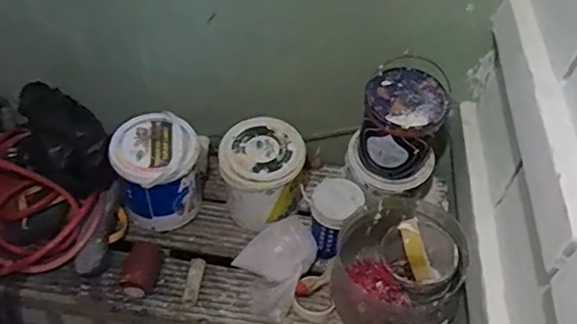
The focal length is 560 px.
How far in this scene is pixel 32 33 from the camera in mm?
1073

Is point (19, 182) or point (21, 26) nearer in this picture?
point (21, 26)

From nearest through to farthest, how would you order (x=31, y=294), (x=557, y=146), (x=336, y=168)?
(x=557, y=146), (x=31, y=294), (x=336, y=168)

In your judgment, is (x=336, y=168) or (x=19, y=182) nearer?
(x=19, y=182)

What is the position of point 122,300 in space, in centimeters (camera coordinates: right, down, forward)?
(-33.0, 27.6, 112.0)

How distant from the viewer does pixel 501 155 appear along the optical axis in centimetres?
101.9

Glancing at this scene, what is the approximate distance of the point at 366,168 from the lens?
44.96 inches

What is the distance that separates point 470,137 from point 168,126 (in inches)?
24.52

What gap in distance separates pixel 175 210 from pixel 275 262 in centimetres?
25.0

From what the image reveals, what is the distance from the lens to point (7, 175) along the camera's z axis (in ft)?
4.05

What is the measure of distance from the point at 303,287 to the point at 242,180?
254 millimetres

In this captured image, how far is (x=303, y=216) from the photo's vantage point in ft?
4.19

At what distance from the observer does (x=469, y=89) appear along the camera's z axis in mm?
1173

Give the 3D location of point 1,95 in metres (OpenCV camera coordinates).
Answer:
(-0.637, -0.148, 1.263)

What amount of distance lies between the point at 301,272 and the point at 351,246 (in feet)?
0.38

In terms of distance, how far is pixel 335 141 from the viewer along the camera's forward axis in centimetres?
136.3

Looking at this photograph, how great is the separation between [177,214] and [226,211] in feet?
0.39

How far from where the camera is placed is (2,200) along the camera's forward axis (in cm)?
119.8

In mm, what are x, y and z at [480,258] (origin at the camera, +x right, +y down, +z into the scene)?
(325, 164, 952)

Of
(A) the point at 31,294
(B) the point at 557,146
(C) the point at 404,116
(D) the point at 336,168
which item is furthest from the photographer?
(D) the point at 336,168

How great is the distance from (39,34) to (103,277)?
48.6 cm

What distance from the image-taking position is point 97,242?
114.2 centimetres
